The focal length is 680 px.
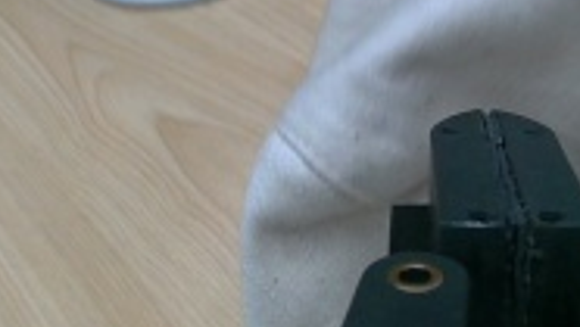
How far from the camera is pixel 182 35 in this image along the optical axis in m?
0.293

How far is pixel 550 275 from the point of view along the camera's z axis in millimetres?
75

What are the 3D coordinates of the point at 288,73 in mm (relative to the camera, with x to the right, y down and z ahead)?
(0, -34, 259)

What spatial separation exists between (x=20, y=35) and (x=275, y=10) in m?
0.121

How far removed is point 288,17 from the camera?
10.94 inches

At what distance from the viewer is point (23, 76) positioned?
0.309 metres

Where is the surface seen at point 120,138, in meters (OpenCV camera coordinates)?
(-0.060, -0.010, 0.266)

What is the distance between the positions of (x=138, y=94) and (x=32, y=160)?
4.4 centimetres

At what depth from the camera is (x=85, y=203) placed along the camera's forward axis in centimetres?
25.1

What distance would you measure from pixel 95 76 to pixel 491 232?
24.3cm

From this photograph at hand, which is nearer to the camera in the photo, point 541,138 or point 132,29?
point 541,138

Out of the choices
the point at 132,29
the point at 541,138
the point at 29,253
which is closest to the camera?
the point at 541,138

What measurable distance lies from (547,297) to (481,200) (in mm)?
14

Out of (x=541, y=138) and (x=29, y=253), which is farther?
(x=29, y=253)

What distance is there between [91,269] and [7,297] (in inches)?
1.09

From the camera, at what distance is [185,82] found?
0.274m

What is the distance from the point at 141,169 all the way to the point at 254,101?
0.149 feet

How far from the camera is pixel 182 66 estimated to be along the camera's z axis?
0.281 metres

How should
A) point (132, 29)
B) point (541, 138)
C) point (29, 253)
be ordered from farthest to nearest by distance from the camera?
point (132, 29)
point (29, 253)
point (541, 138)

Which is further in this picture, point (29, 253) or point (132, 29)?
point (132, 29)

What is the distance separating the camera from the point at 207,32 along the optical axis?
28.8 centimetres

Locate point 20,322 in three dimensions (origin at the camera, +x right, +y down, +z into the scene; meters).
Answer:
(-0.080, 0.048, 0.230)

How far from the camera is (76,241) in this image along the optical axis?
0.243 m
